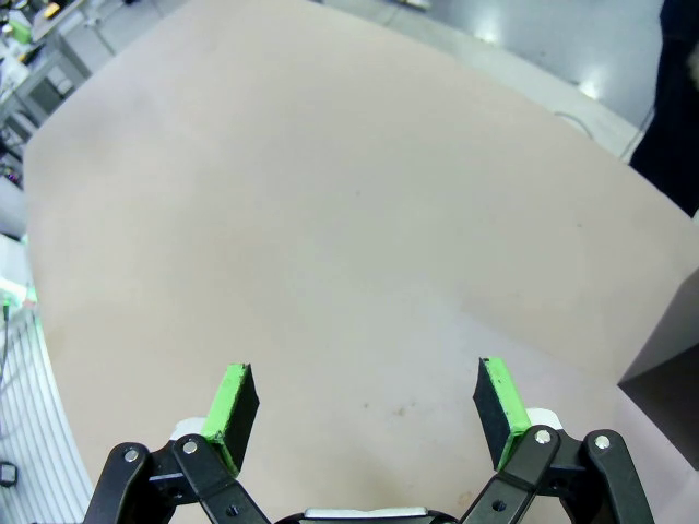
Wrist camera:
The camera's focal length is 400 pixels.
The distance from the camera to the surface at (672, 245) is 11in.
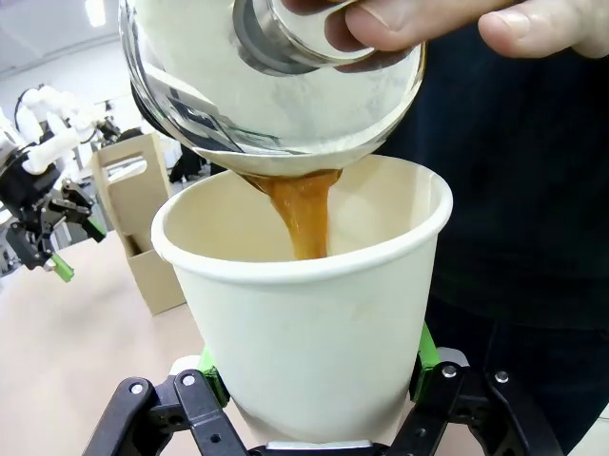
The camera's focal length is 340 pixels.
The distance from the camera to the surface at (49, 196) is 14in.
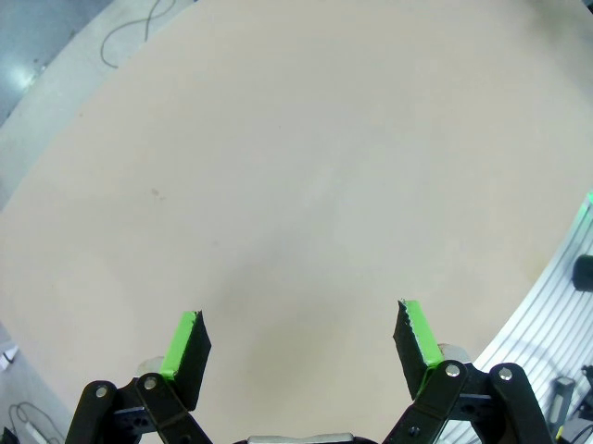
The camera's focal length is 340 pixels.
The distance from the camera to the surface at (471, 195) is 15in.
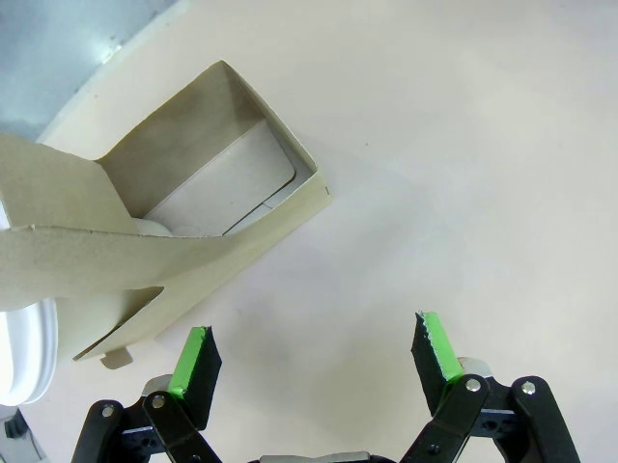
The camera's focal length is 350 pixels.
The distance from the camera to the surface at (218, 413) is 9in.
